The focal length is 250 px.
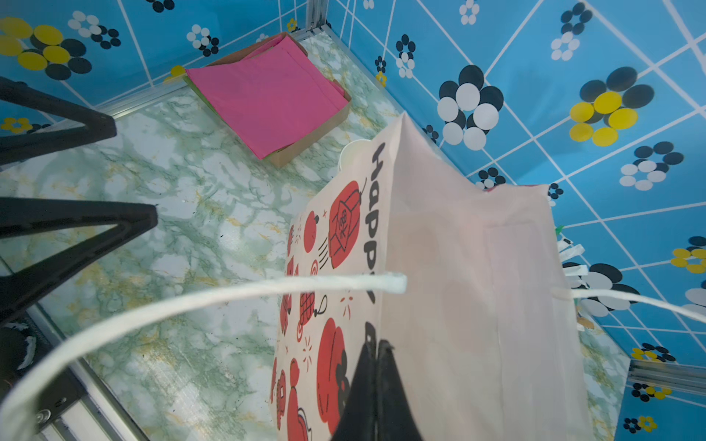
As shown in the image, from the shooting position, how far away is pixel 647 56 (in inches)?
13.20

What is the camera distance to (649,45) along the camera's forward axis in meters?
0.328

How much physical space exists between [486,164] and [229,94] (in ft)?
1.868

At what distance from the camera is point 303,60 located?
1.789ft

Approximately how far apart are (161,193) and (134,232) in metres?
0.349

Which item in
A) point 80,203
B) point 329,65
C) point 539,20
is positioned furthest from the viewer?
point 329,65

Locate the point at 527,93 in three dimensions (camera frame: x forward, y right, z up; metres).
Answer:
(0.461, 0.299, 0.214)

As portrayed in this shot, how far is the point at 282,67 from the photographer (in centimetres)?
52.1

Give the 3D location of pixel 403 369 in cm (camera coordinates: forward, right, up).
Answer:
(16.1, 2.4, -9.4)

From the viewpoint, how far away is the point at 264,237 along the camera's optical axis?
0.450 m

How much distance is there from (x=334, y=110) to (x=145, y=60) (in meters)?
0.382

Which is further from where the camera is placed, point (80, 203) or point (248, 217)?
point (248, 217)

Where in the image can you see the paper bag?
(459,266)

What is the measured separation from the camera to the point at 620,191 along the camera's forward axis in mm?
451

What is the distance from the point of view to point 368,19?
0.588m

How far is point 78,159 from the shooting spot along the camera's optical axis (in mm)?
396

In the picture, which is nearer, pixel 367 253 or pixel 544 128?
pixel 367 253

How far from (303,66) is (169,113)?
27.7 cm
